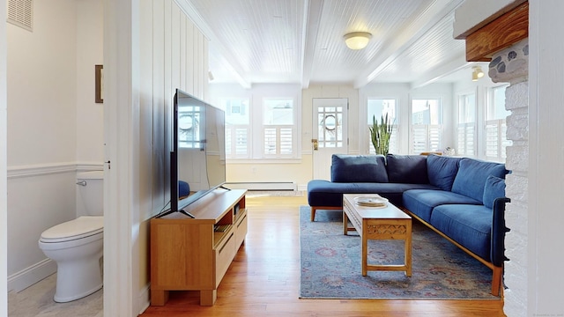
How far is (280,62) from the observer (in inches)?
175

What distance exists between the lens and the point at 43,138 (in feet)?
7.38

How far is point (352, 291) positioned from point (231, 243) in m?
0.97

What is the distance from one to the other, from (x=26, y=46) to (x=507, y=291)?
3072 millimetres

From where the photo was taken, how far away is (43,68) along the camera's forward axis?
2232 mm

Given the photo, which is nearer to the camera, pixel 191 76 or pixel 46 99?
pixel 46 99

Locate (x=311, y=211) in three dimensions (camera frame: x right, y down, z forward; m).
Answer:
(0.39, 0.71, 3.82)

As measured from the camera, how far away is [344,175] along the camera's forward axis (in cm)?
430

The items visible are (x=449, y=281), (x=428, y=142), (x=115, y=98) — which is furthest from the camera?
(x=428, y=142)

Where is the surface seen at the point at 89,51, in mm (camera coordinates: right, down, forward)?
(-1691, -940, 2523)

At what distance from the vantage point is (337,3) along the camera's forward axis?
2.68 metres

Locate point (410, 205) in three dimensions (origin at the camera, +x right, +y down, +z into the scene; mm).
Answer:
(1546, 569, 3465)

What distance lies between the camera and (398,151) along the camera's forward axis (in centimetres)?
634

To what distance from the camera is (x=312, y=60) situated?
4.16 meters

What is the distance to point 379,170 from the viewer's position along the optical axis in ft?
14.1

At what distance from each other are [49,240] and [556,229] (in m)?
2.33

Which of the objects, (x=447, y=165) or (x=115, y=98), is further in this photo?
(x=447, y=165)

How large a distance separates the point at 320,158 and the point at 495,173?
12.2 ft

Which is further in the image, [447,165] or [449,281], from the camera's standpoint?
[447,165]

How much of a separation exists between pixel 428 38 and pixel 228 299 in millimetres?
3604

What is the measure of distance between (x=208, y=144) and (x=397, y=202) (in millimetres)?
2617

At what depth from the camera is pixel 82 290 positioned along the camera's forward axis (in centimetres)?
195

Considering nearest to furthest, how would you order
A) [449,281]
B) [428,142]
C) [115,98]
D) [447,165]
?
[115,98]
[449,281]
[447,165]
[428,142]
